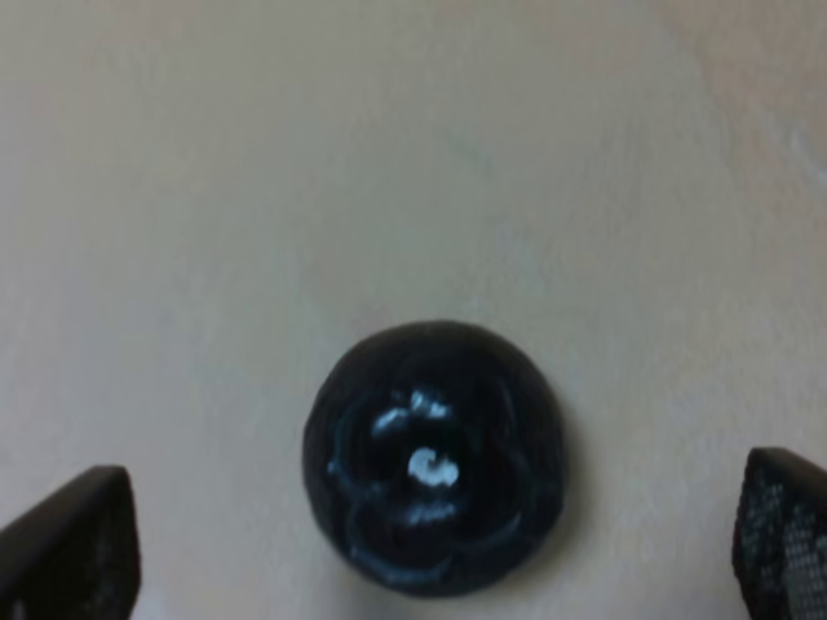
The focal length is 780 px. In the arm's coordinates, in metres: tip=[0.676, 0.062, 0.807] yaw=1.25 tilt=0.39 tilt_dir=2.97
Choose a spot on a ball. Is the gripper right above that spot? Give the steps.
Ball: at (436, 457)
Spot straight below the gripper: (444, 471)
Gap right in the picture ≈ -0.001 m
Gap up in the picture ≈ 0.003 m
Picture right, in the arm's axes = (cos(yaw), sin(yaw)) = (cos(1.25), sin(1.25)) = (0.315, 0.949)
Picture up, in the arm's axes = (-sin(yaw), cos(yaw)) = (-0.949, 0.315)
Move = gap right × picture right + gap up × picture up = -0.001 × (0.315, 0.949) + 0.003 × (-0.949, 0.315) = (-0.003, 0.000) m
New position = tip + move = (0.676, 0.062) + (-0.003, 0.000) = (0.673, 0.062) m
Distance to move = √((-0.003)² + 0.000²) = 0.003 m
Lined up (within 0.02 m)? 0.003 < 0.02, so yes
